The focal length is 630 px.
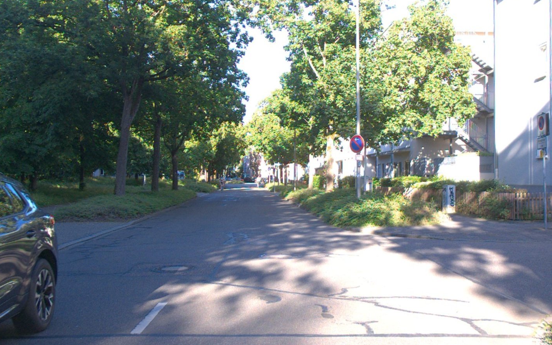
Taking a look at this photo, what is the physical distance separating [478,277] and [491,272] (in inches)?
18.7

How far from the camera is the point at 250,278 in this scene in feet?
30.8

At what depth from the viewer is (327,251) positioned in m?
12.3

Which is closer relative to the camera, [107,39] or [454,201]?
[454,201]

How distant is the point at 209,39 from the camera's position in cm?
2907

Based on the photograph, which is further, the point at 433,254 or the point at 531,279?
the point at 433,254

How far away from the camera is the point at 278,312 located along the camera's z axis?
7.22m

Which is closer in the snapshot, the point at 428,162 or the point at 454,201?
the point at 454,201

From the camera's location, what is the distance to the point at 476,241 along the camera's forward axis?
14150mm

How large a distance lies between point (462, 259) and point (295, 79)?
27724 millimetres

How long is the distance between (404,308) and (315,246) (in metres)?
5.89

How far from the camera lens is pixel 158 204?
29.0 meters

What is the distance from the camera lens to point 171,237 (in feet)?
51.0

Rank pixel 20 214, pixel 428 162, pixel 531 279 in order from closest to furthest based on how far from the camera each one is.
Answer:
pixel 20 214, pixel 531 279, pixel 428 162

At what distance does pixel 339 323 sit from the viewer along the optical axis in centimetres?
658

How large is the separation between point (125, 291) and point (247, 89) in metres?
32.3

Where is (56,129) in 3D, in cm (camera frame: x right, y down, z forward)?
(-1082, -202, 3134)

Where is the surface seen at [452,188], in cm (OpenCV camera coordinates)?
(702, 61, 2488)

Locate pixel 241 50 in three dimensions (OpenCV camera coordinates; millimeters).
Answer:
(-1689, -5765, 31157)

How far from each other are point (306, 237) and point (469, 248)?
412 centimetres

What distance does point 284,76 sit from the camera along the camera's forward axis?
45.2m

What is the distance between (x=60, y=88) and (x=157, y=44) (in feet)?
35.4

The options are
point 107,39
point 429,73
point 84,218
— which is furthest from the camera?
point 429,73
